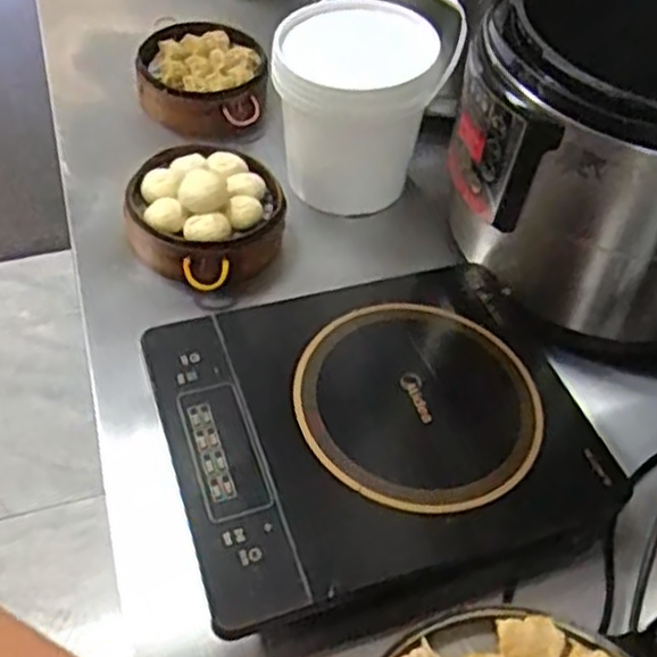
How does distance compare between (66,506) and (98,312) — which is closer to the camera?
(98,312)

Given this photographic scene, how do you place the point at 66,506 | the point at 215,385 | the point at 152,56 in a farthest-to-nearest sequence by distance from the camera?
the point at 66,506 > the point at 152,56 > the point at 215,385

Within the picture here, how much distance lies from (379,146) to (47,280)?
1.267m

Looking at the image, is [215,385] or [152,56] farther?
[152,56]

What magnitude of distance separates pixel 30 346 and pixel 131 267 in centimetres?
94.0

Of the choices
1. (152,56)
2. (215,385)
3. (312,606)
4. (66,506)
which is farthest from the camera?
(66,506)

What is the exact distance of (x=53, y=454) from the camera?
1.643 meters

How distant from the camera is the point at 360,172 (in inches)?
36.42

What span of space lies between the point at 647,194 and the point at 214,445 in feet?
1.435

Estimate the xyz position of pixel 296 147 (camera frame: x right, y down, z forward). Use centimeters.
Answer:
(-3.7, -20.7, 93.1)

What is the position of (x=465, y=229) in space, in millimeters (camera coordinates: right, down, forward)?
(152, -111, 916)

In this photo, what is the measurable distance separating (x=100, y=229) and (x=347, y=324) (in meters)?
0.311

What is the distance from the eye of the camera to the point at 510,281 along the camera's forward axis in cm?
85.4

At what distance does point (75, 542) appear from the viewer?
1564mm

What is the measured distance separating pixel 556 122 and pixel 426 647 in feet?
1.396

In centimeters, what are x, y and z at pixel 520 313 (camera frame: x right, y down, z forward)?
(20.4, -1.8, 88.8)

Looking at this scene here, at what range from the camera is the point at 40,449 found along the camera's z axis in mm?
1644

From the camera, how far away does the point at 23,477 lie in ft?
5.383

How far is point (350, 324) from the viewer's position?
0.778m

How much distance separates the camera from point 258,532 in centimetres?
63.6

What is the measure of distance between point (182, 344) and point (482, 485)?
0.923 ft

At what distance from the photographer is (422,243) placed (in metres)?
1.003

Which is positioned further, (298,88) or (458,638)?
(298,88)
